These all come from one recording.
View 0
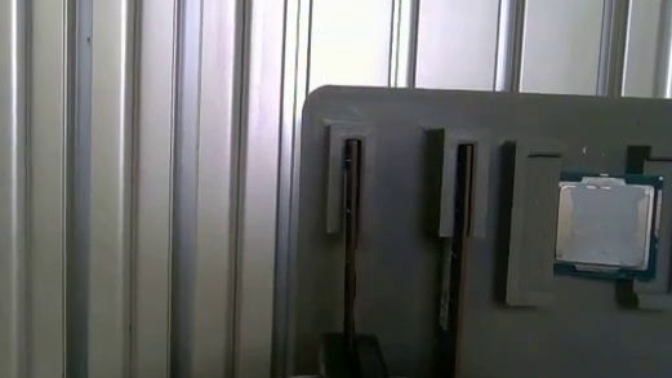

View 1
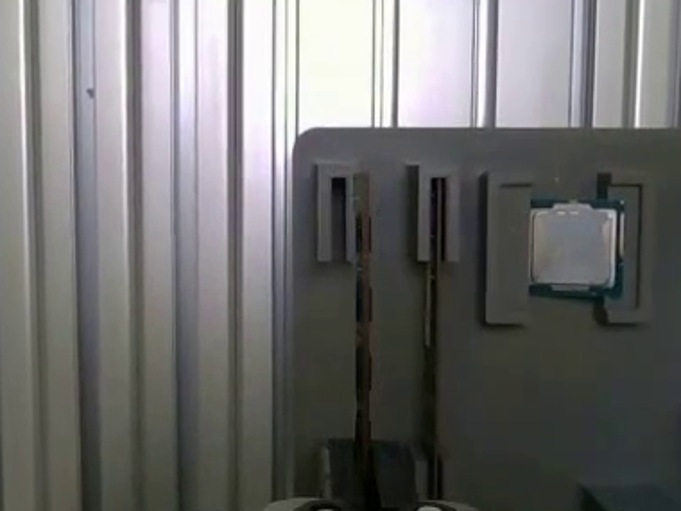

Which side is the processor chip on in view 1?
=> right
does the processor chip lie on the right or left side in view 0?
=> right
